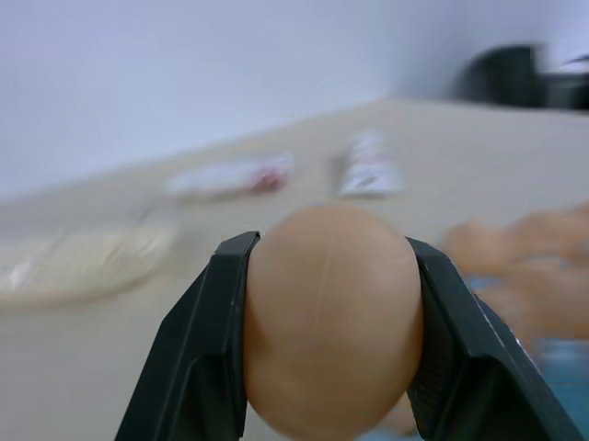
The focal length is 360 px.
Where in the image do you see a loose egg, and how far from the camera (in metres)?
(330, 316), 0.065 metres

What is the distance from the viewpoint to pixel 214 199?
42.4 cm

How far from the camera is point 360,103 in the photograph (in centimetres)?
83.2

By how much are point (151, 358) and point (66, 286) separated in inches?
10.65

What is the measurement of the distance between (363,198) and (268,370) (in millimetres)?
344

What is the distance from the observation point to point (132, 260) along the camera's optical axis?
0.284 m

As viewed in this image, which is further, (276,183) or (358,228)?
(276,183)

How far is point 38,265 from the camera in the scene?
29.1 cm

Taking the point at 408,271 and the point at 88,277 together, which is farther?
the point at 88,277

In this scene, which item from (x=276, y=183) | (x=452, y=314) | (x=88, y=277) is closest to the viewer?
(x=452, y=314)

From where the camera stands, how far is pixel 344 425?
6.6 centimetres

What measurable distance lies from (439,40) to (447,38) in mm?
25

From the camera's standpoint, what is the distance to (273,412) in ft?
0.220

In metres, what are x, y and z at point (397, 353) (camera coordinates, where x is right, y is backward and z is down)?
(0.019, -0.066, 0.024)

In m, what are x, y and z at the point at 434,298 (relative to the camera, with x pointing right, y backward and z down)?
(0.026, -0.068, 0.014)

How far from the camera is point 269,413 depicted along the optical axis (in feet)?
0.223

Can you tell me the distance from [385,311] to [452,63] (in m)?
1.002

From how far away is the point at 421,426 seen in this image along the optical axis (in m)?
0.069
